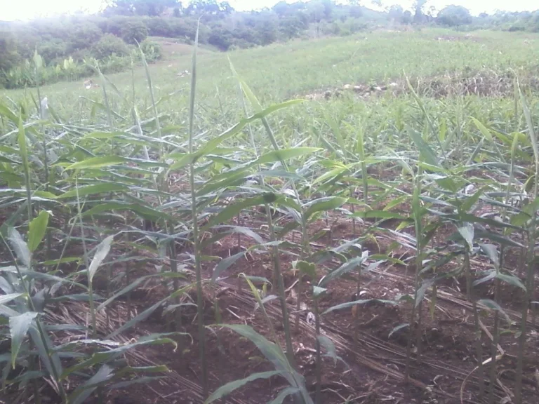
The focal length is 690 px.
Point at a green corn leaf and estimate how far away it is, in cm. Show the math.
Location: (145, 313)
Edge pixels: (106, 339), (190, 285)
Apparent size = √((190 - 106)² + (339 - 285)²) = 100 px
Physical size ≈ 18.0 cm
Depth = focal length × physical size / apparent size = 690 × 18.0 / 100 = 124.2 cm
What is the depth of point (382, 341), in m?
1.410
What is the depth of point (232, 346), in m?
1.400
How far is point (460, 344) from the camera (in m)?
1.392
